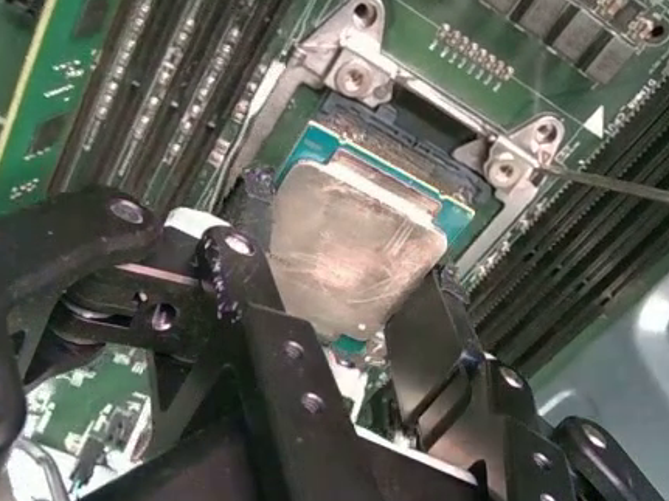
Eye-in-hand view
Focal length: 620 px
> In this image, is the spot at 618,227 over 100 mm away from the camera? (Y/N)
Y
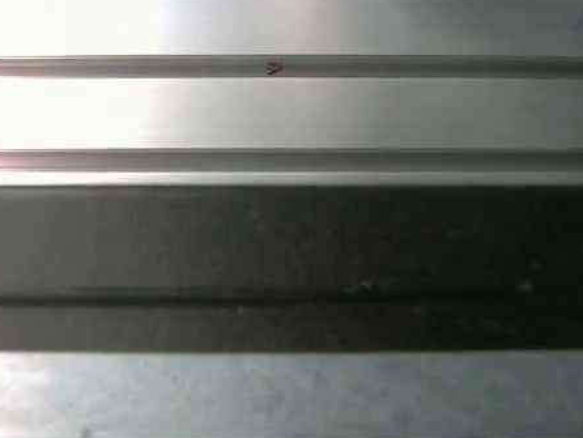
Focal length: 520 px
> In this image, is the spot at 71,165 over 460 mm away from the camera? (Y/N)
N
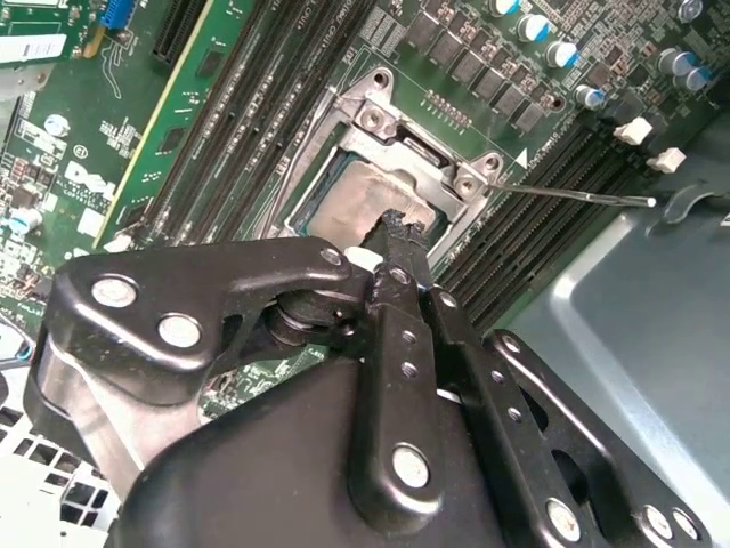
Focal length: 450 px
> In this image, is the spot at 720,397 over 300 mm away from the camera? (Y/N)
N
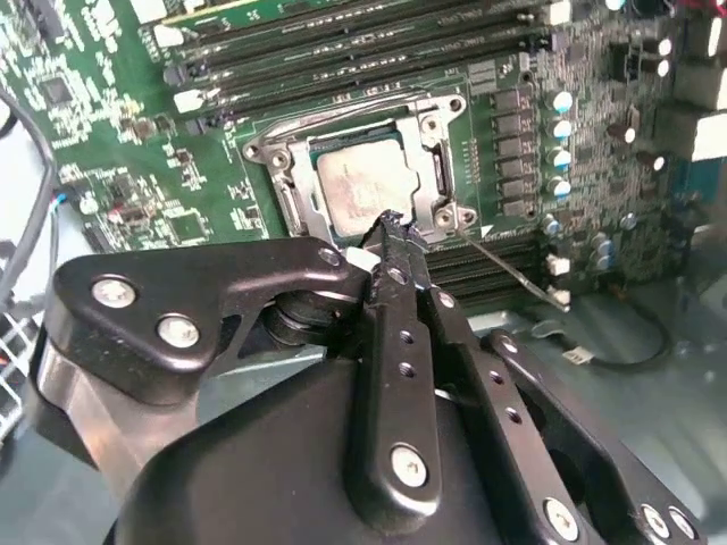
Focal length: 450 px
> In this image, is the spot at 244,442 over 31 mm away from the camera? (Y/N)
Y
